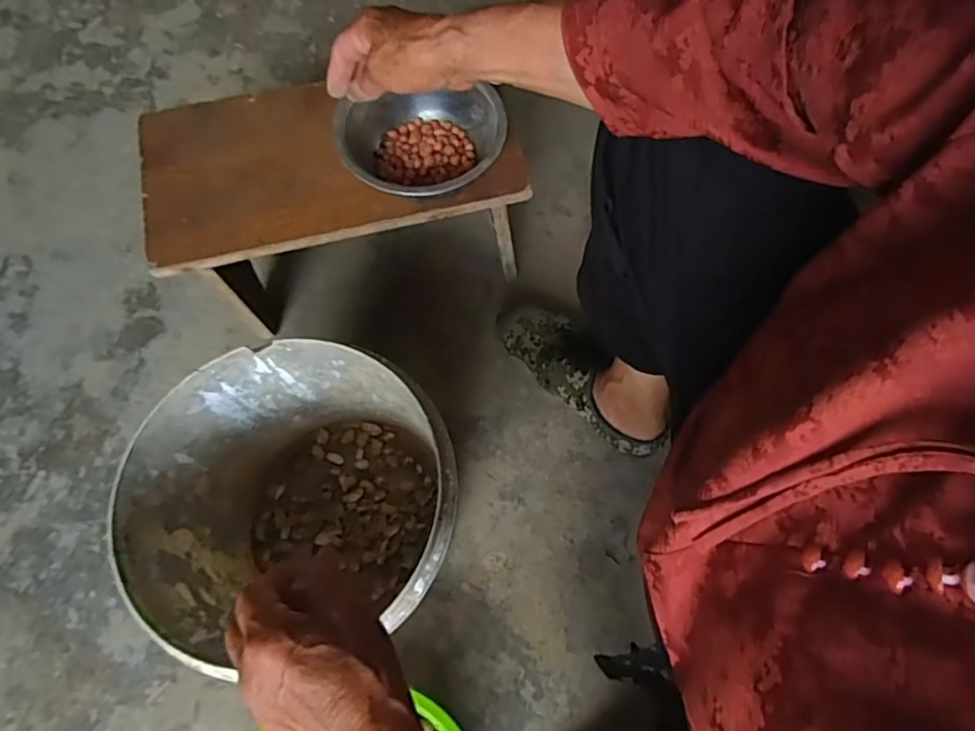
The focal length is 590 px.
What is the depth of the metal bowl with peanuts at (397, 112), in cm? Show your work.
Edges: (338, 150), (508, 131)
True size: about 17.4 cm
Apparent size = sqrt((508 - 338)^2 + (150 - 131)^2) = 171 px
Depth = focal length * true size / apparent size = 590 * 17.4 / 171 = 60.0 cm
